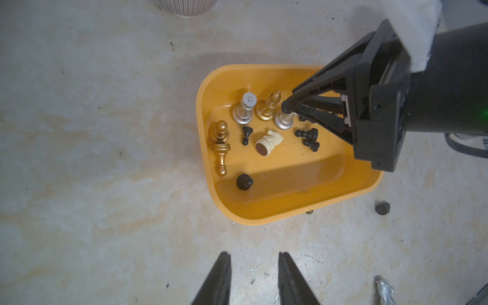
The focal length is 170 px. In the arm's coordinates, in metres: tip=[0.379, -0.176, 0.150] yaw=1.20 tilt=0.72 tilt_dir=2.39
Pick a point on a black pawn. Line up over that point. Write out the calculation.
Black pawn: pixel (246, 129)
Where the gripper would land: (216, 220)
Error right in the picture ≈ 0.036 m
Error up in the picture ≈ 0.113 m
Picture right, in the arm's axes = (cos(yaw), sin(yaw)) = (cos(1.20), sin(1.20)) = (0.362, 0.932)
Picture up, in the arm's axes = (-sin(yaw), cos(yaw)) = (-0.932, 0.362)
Move = error right · picture right + error up · picture up = 0.036 · (0.362, 0.932) + 0.113 · (-0.932, 0.362) = (-0.092, 0.074) m
Target = tip + move = (0.379, -0.176) + (-0.092, 0.074) = (0.287, -0.102) m
Distance to move = √((-0.092)² + 0.074²) = 0.118 m
Lined up before moving (within 0.02 m)? 0.118 ≥ 0.02, so no
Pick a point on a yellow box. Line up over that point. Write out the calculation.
Yellow box: pixel (302, 179)
Where the gripper would land: (216, 220)
Error right in the picture ≈ 0.129 m
Error up in the picture ≈ 0.051 m
Picture right, in the arm's axes = (cos(yaw), sin(yaw)) = (cos(1.20), sin(1.20)) = (0.362, 0.932)
Picture up, in the arm's axes = (-sin(yaw), cos(yaw)) = (-0.932, 0.362)
Move = error right · picture right + error up · picture up = 0.129 · (0.362, 0.932) + 0.051 · (-0.932, 0.362) = (-0.001, 0.139) m
Target = tip + move = (0.379, -0.176) + (-0.001, 0.139) = (0.378, -0.037) m
Distance to move = √((-0.001)² + 0.139²) = 0.139 m
Lined up before moving (within 0.02 m)? 0.139 ≥ 0.02, so no
